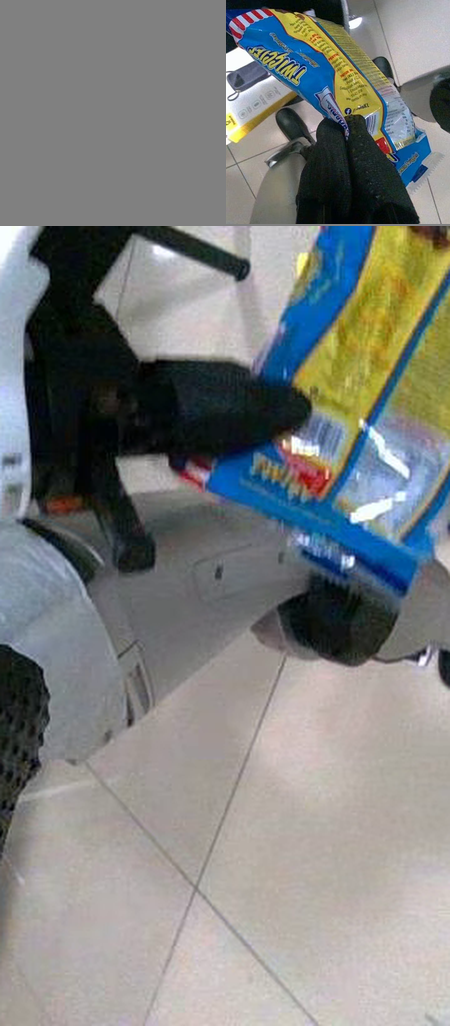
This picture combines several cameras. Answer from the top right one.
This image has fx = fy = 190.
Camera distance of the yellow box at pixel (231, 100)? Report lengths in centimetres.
24.8
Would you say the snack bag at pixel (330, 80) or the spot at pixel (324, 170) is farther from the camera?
snack bag at pixel (330, 80)
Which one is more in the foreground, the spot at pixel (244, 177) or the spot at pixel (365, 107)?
spot at pixel (365, 107)
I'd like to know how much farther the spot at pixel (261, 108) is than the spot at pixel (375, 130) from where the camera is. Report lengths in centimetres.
14.4
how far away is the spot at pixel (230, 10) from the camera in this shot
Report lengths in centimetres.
10.8
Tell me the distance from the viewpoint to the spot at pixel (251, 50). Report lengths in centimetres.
11.0
